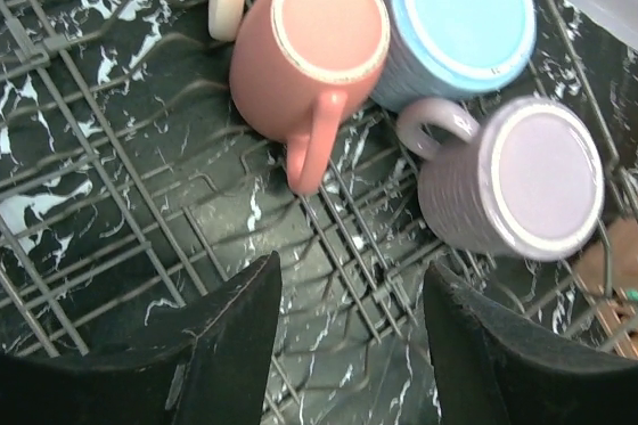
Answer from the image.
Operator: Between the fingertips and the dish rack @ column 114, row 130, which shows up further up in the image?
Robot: The dish rack @ column 114, row 130 is further up in the image.
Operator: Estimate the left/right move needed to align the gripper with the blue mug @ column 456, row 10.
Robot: 0.058 meters right, approximately.
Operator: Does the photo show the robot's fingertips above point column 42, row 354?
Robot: Yes.
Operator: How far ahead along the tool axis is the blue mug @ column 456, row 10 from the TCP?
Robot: It's 0.171 meters.
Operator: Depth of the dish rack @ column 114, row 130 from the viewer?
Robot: Estimated at 0.268 meters.
